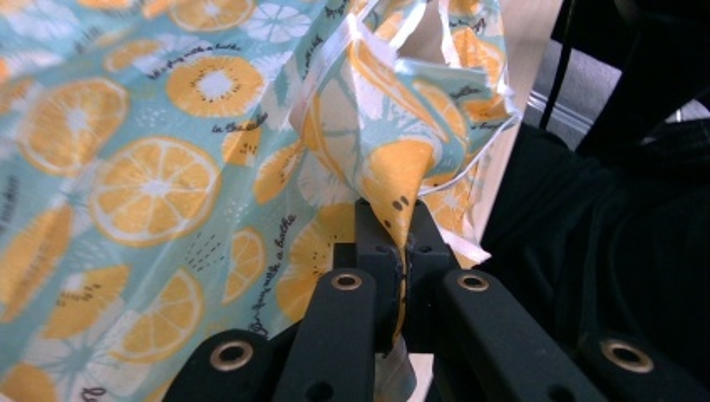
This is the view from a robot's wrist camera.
[request] How far is it from pixel (x=663, y=206) over to pixel (x=429, y=290), in inches?
[reply] That's roughly 14.0 in.
[request] What's the distance from my viewpoint to pixel (x=429, y=290), in inches?
[reply] Roughly 3.2 in from the viewpoint.
[request] Which one is more in the foreground, pixel (x=563, y=119) or pixel (x=397, y=260)?
[reply] Pixel (x=397, y=260) is nearer.
[request] the depth at pixel (x=565, y=163), in inches?
[reply] 16.3 in, roughly.
